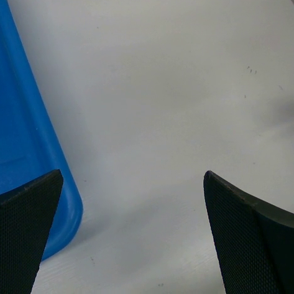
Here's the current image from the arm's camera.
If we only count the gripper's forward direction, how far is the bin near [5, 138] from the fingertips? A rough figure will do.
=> About 7in.
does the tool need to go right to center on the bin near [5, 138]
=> Nope.
